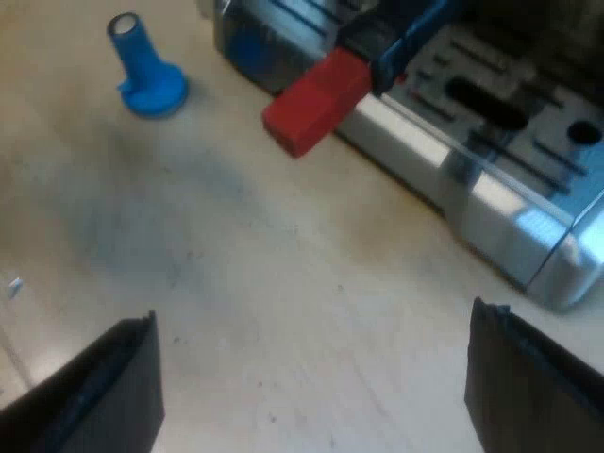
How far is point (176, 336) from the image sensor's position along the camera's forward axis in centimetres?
36.0

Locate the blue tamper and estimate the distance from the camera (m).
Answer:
(146, 71), 0.422 m

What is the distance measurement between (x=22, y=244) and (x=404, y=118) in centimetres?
27.5

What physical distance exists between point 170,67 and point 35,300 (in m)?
0.20

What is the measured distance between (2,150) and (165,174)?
0.14m

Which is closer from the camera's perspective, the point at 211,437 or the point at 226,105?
the point at 211,437

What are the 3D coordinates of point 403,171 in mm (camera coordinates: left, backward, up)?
(-61, -379, 43)

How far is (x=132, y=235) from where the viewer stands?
40.0cm

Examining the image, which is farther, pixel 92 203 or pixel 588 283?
pixel 92 203

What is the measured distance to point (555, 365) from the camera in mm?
86

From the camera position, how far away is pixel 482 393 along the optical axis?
4.22 inches

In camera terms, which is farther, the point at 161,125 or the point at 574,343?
the point at 161,125

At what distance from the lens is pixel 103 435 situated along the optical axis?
0.08m

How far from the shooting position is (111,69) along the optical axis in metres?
0.48

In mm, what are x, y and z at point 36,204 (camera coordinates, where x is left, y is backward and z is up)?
(199, -422, 24)

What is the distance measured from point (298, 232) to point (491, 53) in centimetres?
16.9

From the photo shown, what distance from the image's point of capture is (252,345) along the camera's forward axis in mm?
352

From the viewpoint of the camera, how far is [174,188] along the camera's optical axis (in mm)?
415
